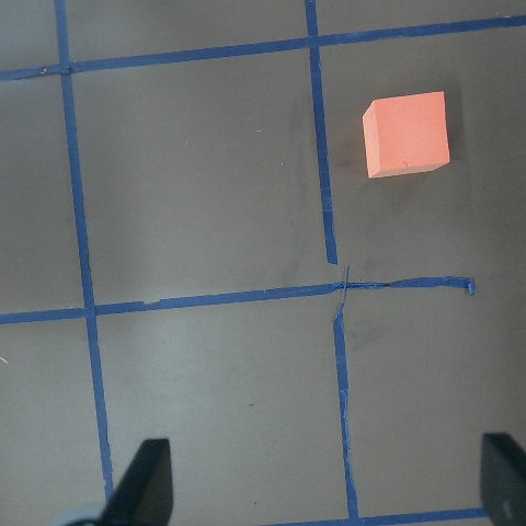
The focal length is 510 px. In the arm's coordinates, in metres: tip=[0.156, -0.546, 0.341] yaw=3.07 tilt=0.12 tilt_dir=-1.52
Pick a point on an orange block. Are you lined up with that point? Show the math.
Orange block: at (403, 126)
Where the gripper would land: (305, 327)
Offset right in the picture ~ 0.086 m
Offset up in the picture ~ 0.178 m
Picture right, in the arm's axes = (cos(yaw), sin(yaw)) = (cos(3.07), sin(3.07)) = (-0.997, 0.072)
Picture up, in the arm's axes = (-sin(yaw), cos(yaw)) = (-0.072, -0.997)
Move = offset right * picture right + offset up * picture up = 0.086 * (-0.997, 0.072) + 0.178 * (-0.072, -0.997) = (-0.099, -0.171) m
Goal = tip + move = (0.156, -0.546) + (-0.099, -0.171) = (0.057, -0.717) m
Distance to move = sqrt((-0.099)**2 + (-0.171)**2) = 0.198 m
Lined up (within 0.02 m)? 0.198 >= 0.02, so no
